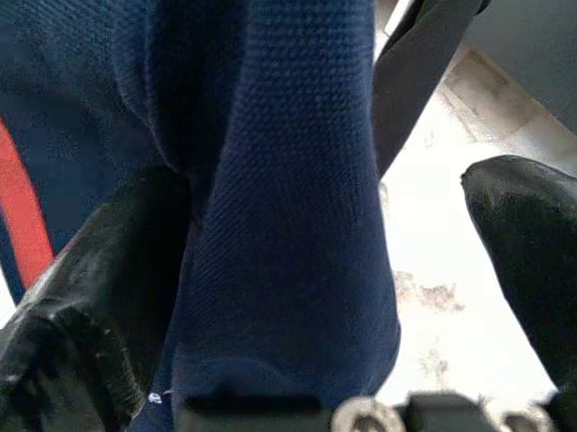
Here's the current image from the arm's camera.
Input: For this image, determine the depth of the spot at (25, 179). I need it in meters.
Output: 0.120 meters
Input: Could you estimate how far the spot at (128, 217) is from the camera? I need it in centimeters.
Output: 7.1 centimeters
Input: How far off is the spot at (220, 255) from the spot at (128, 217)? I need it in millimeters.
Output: 17 millimeters
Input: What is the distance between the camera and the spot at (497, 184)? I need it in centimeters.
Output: 9.1 centimeters
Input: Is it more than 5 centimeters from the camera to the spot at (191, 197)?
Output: Yes
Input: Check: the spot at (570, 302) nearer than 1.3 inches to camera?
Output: No
